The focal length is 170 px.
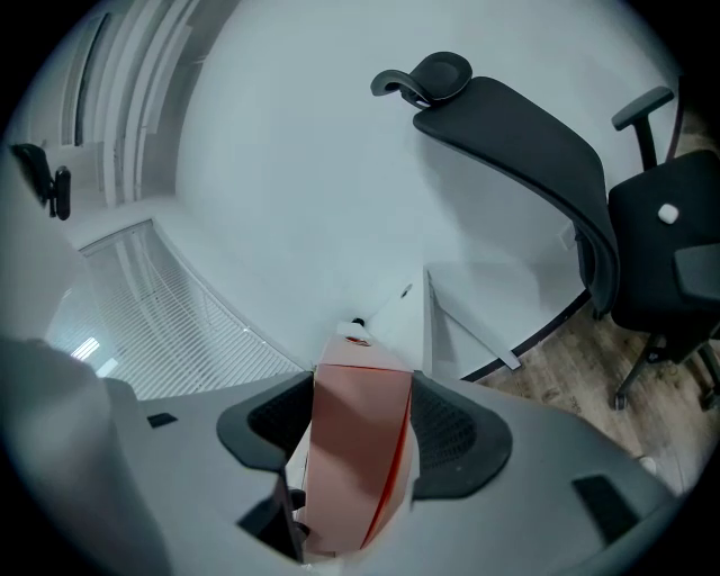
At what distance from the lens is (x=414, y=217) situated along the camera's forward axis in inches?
22.75

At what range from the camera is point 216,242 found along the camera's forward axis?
35.91 inches

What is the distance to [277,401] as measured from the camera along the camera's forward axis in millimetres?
69

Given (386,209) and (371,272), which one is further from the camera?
(371,272)

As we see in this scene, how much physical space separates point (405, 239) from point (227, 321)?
913 mm

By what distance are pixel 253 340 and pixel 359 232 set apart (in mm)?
708

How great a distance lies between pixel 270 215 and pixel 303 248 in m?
0.239

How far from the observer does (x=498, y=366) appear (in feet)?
2.384

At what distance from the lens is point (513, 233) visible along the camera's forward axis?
19.03 inches

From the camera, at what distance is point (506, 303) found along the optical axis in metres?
0.599

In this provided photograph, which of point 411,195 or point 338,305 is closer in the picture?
point 411,195

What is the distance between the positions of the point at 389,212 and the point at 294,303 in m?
0.713

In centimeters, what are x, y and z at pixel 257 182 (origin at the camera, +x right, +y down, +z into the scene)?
(-50.9, -51.1, 67.6)

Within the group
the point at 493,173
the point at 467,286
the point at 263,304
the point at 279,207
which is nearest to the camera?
the point at 493,173

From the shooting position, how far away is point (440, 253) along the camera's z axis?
1.992 ft

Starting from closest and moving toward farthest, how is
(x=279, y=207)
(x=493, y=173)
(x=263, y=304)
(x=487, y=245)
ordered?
(x=493, y=173), (x=487, y=245), (x=279, y=207), (x=263, y=304)

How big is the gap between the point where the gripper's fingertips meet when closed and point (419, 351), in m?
0.230

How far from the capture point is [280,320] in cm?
82.8

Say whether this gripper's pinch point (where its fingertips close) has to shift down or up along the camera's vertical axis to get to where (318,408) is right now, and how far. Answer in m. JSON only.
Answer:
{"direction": "down", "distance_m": 0.025}

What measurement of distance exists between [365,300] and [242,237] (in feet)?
2.616

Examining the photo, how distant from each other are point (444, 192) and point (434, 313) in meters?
0.483

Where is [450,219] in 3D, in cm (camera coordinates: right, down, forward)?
(31.6, -24.1, 54.3)

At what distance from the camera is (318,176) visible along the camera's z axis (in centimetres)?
59.8

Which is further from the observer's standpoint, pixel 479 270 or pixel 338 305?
pixel 338 305

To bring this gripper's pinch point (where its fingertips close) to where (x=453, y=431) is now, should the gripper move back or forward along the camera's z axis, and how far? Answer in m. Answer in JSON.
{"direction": "back", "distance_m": 0.048}

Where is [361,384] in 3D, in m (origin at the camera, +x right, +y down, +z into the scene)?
(0.000, 0.059, 0.096)

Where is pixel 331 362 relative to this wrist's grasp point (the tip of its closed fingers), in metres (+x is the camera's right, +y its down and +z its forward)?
(-0.012, -0.007, -0.007)
